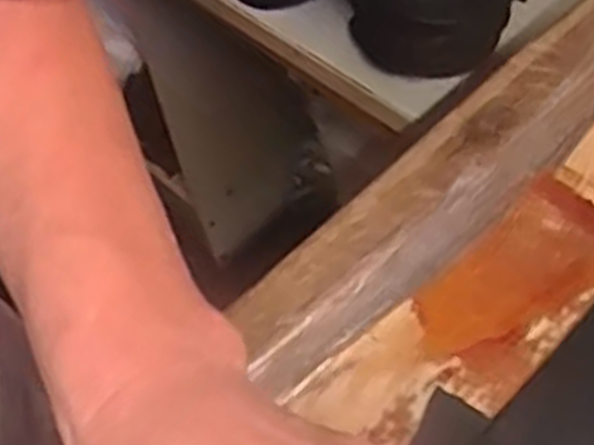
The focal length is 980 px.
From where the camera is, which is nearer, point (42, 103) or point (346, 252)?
point (42, 103)

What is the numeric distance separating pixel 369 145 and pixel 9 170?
92.8cm

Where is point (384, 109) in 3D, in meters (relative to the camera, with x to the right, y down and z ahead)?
(0.063, -0.082, 0.699)

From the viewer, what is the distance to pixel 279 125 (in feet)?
4.479

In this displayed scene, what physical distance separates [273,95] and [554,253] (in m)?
0.981

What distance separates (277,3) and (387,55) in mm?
109

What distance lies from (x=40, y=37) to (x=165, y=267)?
0.095 metres

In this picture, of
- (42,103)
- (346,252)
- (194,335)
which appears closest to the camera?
(194,335)

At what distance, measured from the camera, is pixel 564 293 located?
386 millimetres

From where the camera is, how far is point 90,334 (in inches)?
11.07

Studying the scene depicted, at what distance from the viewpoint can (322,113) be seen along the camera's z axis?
4.155ft

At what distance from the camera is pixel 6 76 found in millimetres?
329

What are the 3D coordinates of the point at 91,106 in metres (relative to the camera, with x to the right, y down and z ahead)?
(-0.070, -0.040, 0.339)

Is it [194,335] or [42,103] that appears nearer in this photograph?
[194,335]

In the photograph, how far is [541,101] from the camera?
1.365 ft

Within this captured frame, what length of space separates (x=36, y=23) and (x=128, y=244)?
0.297 feet

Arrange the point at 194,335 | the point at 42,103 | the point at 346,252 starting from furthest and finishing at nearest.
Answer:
the point at 346,252 → the point at 42,103 → the point at 194,335

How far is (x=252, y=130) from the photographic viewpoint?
54.68 inches

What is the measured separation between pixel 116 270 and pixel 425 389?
0.137 metres

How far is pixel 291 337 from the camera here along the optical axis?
1.228 feet

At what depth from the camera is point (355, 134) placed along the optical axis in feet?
4.059

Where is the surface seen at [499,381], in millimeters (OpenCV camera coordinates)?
(77, 60, 371)
